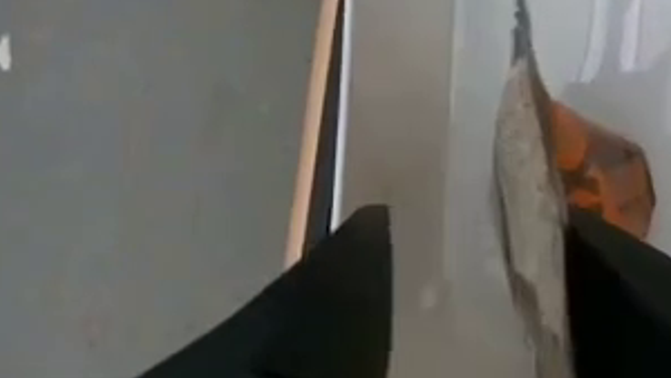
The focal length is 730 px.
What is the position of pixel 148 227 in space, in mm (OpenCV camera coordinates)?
(-297, 57, 1222)

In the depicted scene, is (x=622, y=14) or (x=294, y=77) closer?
(x=622, y=14)

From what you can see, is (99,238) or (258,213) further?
(99,238)

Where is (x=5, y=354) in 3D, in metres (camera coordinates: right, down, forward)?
(-0.563, 0.280, 1.344)

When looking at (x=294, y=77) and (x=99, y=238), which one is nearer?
(x=294, y=77)

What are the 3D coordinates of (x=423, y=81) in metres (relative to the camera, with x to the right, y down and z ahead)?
(0.022, -0.026, 0.174)

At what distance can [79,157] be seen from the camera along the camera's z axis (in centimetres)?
125.6

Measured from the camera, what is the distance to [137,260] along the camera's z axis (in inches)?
48.62

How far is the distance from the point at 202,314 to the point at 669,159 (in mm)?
1079

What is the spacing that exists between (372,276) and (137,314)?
1220 millimetres

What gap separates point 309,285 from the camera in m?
0.078

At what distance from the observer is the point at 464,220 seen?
0.658ft

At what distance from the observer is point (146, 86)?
3.936 ft

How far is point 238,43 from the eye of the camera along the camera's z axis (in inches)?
44.76

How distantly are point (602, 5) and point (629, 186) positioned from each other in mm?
50

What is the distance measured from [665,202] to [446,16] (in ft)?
0.249

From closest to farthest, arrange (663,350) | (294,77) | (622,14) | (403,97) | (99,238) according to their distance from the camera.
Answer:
(663,350)
(403,97)
(622,14)
(294,77)
(99,238)

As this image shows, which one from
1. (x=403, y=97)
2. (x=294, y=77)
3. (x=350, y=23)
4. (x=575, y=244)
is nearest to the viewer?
(x=575, y=244)

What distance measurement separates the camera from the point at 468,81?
0.647 ft

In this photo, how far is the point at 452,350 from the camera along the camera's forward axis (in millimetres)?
204

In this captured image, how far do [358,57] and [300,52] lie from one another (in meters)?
0.988

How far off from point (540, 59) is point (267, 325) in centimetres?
14.4

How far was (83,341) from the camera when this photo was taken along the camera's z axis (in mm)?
1285
